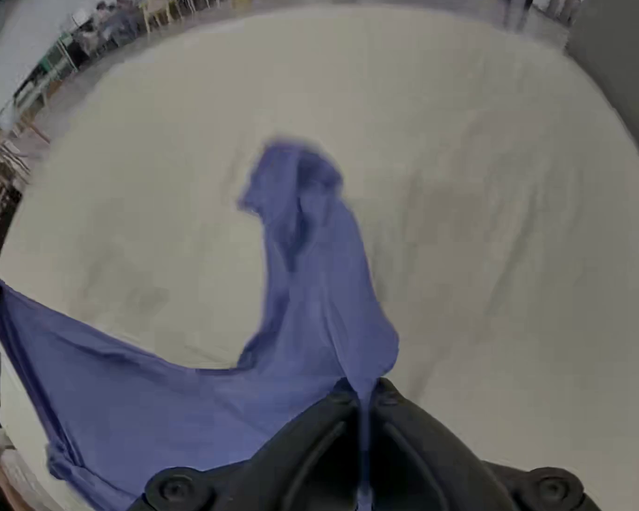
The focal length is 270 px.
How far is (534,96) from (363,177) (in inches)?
17.52

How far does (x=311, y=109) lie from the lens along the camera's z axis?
380mm

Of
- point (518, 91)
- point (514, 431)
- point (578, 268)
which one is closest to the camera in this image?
point (514, 431)

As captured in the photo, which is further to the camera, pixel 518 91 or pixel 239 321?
pixel 518 91

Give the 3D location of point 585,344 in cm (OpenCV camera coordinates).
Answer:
(30.8, 10.2, 19.0)

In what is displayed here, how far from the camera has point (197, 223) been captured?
1.065 feet

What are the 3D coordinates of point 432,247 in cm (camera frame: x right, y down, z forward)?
(12.0, -1.0, 26.6)

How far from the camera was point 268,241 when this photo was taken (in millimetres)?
286

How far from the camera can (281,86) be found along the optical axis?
1.384 ft

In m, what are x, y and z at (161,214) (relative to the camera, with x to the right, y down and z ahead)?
(-0.232, -0.061, 0.345)

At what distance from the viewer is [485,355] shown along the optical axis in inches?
8.45

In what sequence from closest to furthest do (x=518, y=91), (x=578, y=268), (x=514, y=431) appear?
(x=514, y=431) < (x=578, y=268) < (x=518, y=91)

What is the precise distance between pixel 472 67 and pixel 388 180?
39.4 centimetres

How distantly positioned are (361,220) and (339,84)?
0.28 meters

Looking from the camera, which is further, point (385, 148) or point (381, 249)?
point (385, 148)

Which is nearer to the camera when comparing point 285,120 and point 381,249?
point 381,249

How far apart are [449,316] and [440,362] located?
48 mm

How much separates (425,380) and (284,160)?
295 mm

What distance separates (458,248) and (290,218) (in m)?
0.19

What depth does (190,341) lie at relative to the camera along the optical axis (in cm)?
26.7

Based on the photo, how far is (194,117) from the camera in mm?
431

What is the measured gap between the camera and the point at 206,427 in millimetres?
215

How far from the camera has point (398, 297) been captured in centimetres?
25.2
